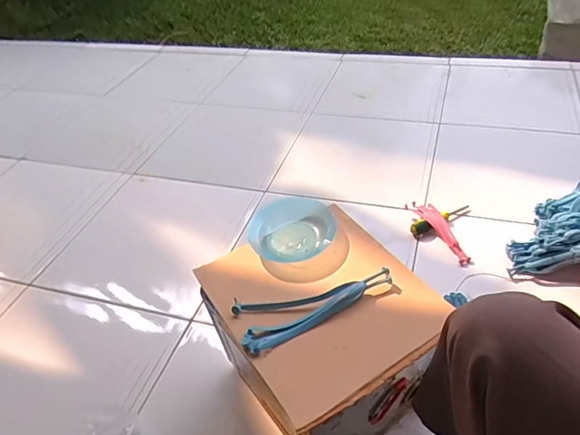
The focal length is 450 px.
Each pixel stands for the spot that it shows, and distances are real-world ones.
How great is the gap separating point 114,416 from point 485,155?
1.094 metres

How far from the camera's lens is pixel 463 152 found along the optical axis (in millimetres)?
1252

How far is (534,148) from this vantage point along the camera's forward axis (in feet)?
3.879

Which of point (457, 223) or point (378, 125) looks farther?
point (378, 125)

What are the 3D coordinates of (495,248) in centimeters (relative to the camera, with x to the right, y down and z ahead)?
(41.1, 6.3, 86.1)

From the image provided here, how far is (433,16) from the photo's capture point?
228.4 cm

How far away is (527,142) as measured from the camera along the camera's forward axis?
116.5 centimetres

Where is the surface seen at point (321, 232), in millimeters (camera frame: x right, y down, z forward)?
(47, 22, 641)

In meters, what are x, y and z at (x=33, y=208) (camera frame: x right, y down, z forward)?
(-0.806, -0.029, 1.470)

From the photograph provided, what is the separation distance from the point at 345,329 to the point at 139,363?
446mm

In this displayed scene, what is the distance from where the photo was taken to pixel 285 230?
662 millimetres

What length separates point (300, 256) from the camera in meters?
0.629

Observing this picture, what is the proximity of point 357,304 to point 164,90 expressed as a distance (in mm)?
1267

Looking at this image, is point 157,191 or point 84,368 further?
point 157,191

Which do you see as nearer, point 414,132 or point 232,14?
point 414,132

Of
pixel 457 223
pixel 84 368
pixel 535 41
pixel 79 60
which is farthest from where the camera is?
pixel 535 41

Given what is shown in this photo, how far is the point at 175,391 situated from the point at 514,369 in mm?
592

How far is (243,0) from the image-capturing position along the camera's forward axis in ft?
8.468

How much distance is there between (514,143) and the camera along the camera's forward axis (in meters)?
1.182

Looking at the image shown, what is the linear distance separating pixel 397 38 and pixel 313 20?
546 mm

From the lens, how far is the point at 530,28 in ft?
6.895

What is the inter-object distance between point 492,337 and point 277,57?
148.8 centimetres

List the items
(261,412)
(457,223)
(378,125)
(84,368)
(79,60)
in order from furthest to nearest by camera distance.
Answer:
(79,60), (378,125), (457,223), (84,368), (261,412)
